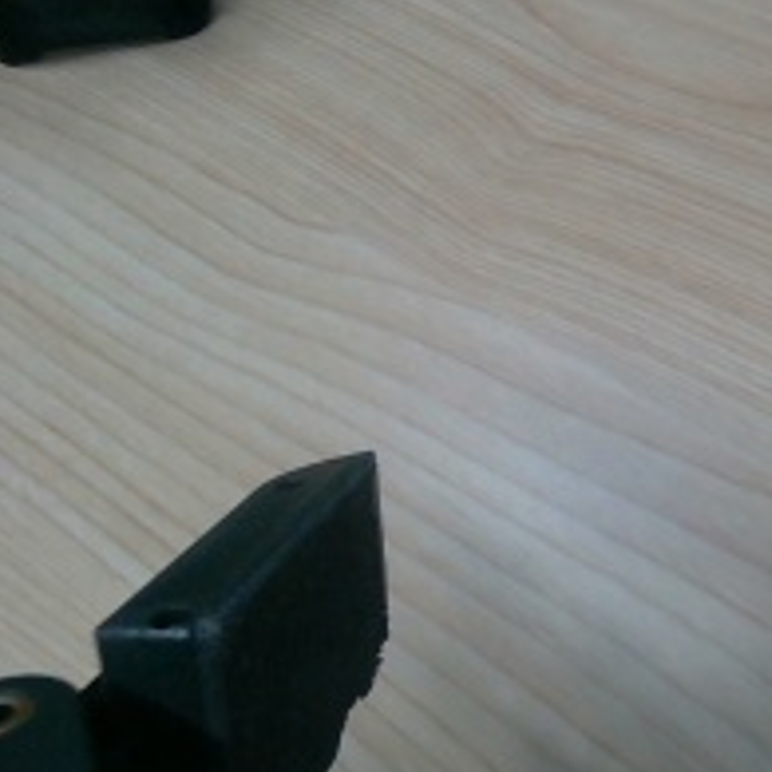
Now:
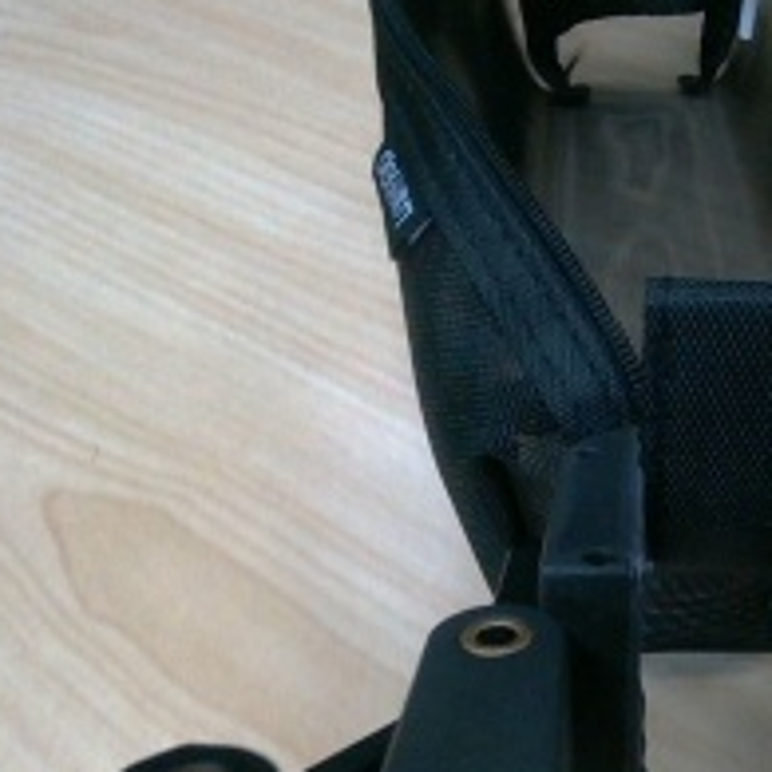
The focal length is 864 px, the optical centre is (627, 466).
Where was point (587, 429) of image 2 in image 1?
moved
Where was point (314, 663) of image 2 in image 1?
out of view
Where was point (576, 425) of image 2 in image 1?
moved
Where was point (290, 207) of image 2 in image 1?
[136, 280]
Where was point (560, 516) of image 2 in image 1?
on the gripper
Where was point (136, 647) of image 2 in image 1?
out of view
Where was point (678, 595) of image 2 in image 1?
out of view
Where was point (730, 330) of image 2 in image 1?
out of view
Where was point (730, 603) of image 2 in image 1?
out of view
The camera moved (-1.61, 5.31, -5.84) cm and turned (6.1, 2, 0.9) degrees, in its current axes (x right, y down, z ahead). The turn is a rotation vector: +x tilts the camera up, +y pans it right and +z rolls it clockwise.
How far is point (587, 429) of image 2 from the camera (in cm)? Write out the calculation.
Match in image 1: it moved, so can't triangulate
Depth by eye: about 9.6 cm
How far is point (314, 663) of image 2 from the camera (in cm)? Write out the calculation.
Match in image 1: out of view, so can't triangulate
Depth by eye: about 15.0 cm
